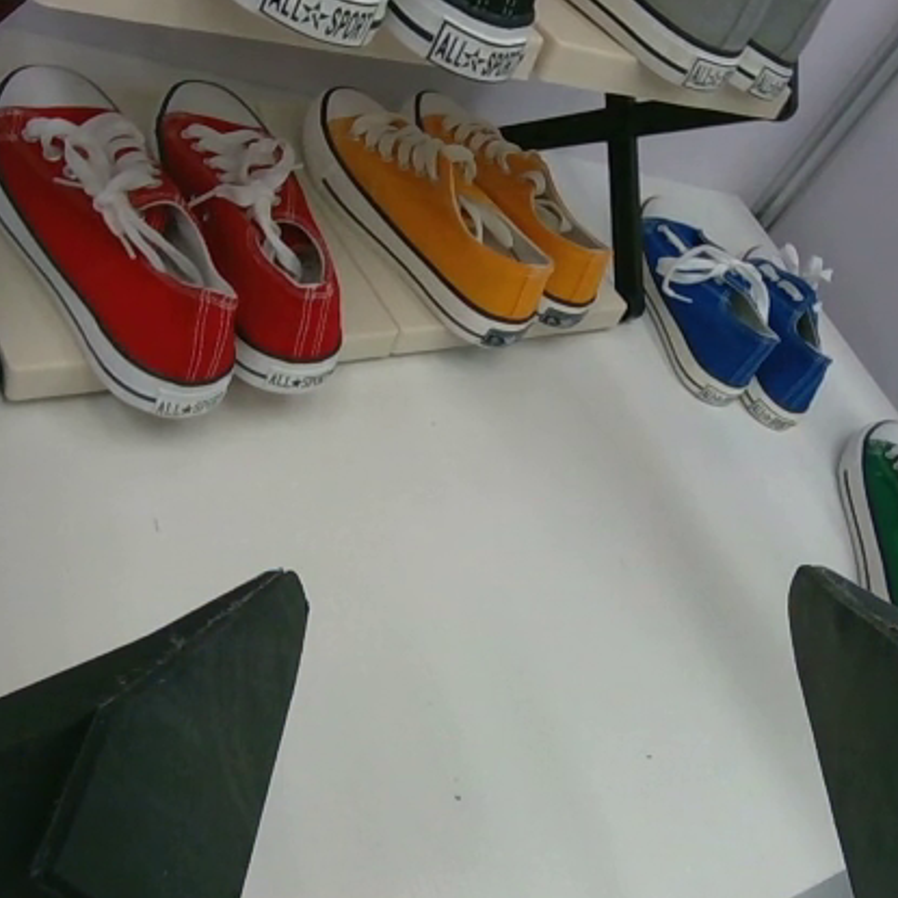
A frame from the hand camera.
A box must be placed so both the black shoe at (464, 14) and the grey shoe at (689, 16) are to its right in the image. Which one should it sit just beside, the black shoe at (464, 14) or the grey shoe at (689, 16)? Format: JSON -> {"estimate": "the black shoe"}
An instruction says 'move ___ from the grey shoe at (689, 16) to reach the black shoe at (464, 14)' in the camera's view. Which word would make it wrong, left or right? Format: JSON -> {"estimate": "right"}
